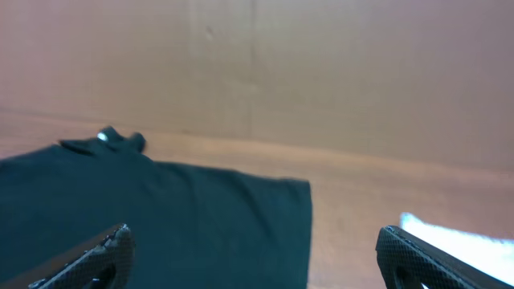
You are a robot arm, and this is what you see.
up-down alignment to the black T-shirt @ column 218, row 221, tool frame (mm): down: 189
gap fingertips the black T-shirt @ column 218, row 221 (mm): 299
